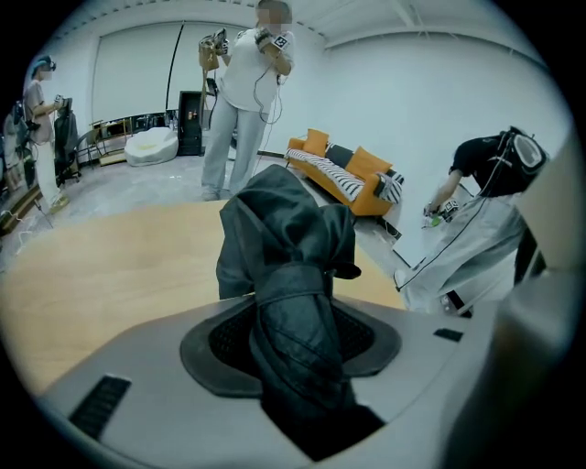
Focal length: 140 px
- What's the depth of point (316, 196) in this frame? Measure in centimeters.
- ~160.0 cm
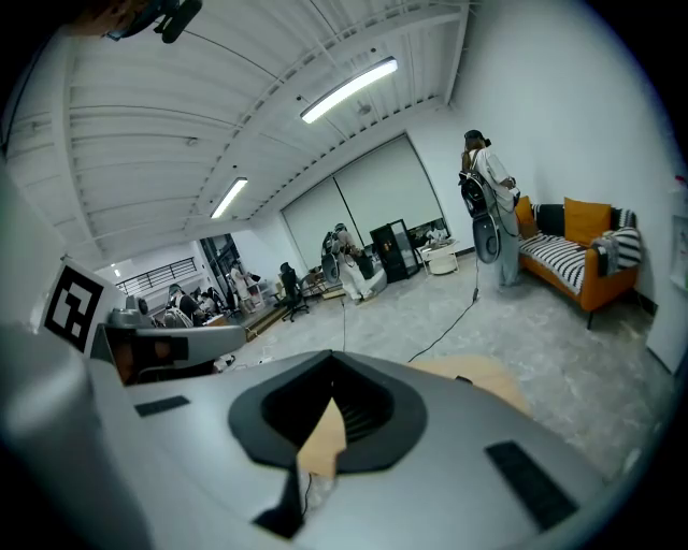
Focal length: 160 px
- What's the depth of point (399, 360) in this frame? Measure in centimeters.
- ~116.3 cm
